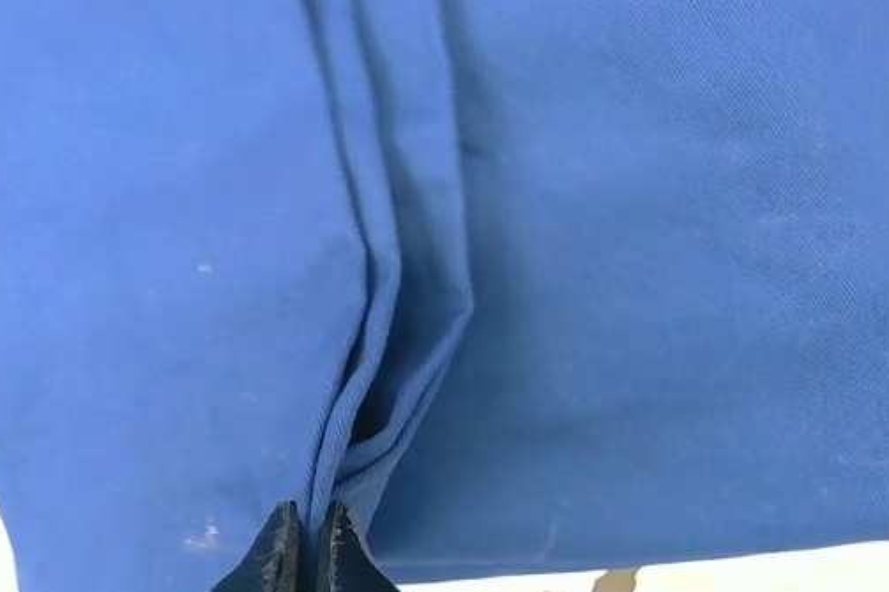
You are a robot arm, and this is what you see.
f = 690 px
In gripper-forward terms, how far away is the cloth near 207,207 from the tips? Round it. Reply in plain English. About 8 cm, forward only.
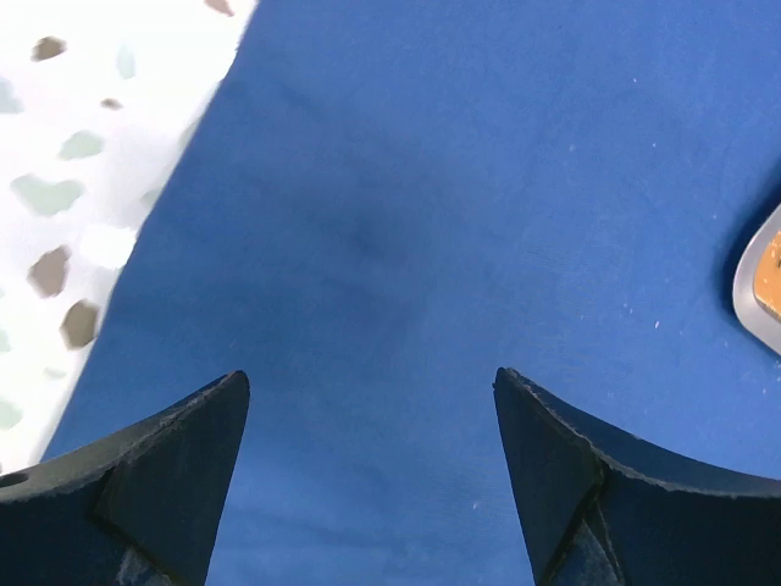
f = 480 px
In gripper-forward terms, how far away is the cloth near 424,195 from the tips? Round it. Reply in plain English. About 8 cm, forward only.
